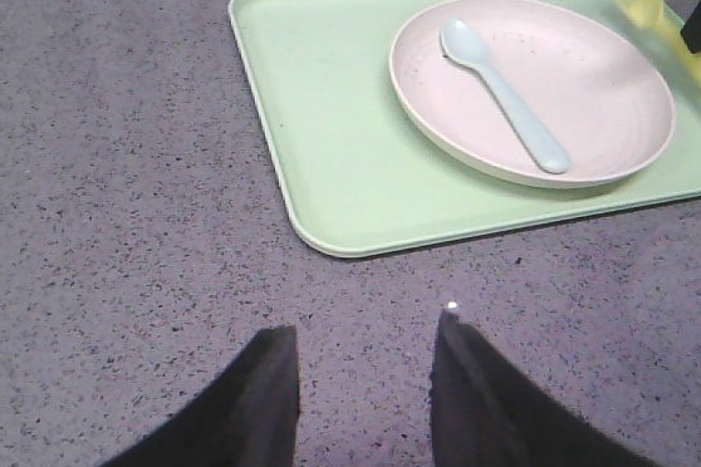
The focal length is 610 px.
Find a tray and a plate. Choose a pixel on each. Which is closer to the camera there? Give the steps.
Tray: at (368, 187), depth ≈ 38.2 cm
Plate: at (606, 102), depth ≈ 45.5 cm
Comparison: 38.2 < 45.5
Answer: tray
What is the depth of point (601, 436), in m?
0.076
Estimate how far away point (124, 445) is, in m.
0.271
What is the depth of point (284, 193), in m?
0.354
